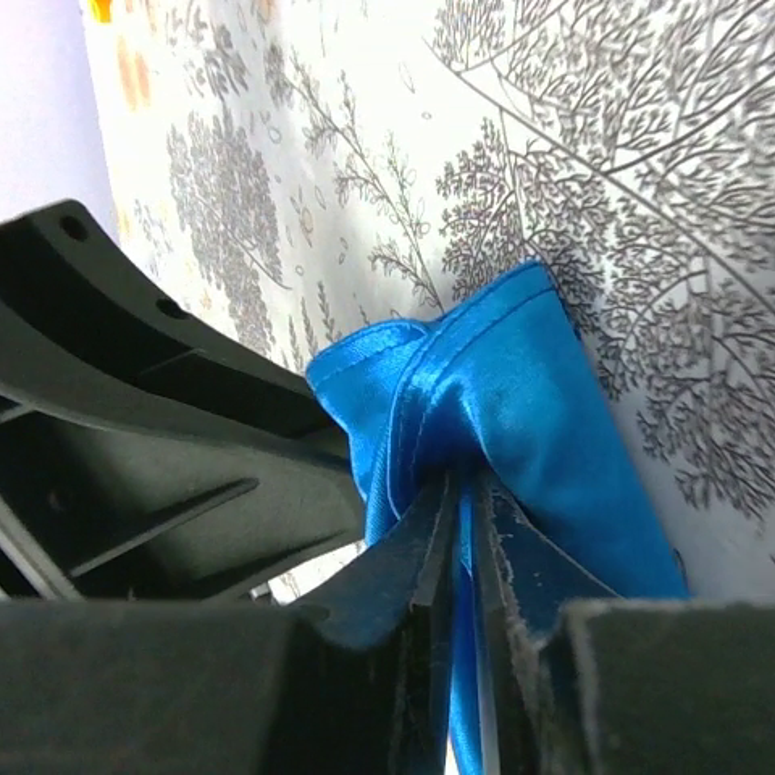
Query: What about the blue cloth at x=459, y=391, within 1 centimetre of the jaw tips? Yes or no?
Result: no
